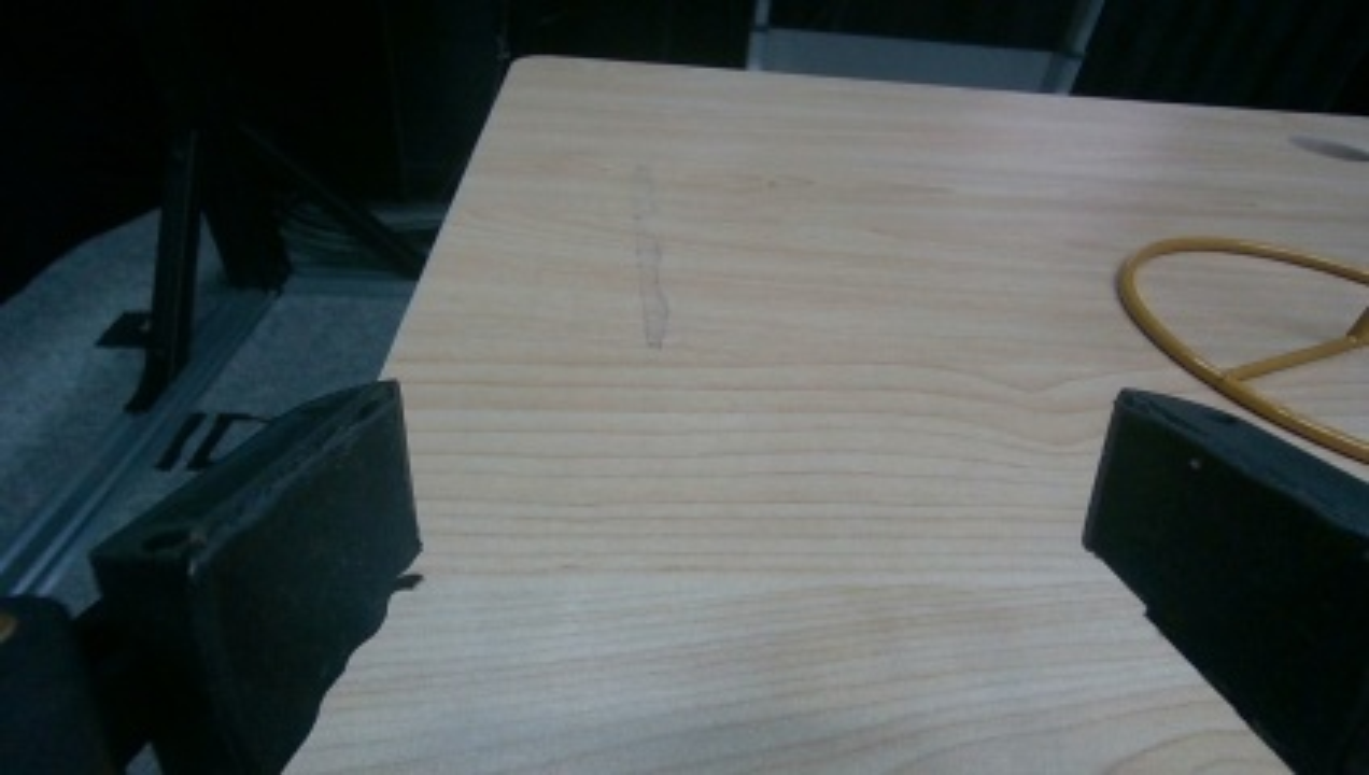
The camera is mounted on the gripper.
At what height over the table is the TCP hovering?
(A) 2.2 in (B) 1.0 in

A

